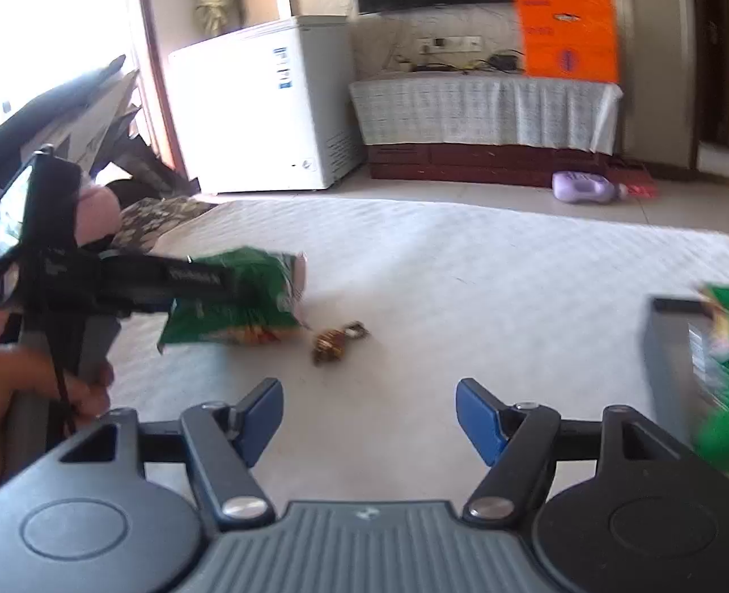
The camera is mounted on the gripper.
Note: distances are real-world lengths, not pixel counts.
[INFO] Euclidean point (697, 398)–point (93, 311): 0.4 metres.
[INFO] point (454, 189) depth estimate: 1.8 metres.
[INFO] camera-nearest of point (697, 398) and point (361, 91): Point (697, 398).
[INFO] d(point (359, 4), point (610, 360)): 2.3 metres.
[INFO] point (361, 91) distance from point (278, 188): 0.6 metres.
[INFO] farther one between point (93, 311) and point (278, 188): Point (278, 188).
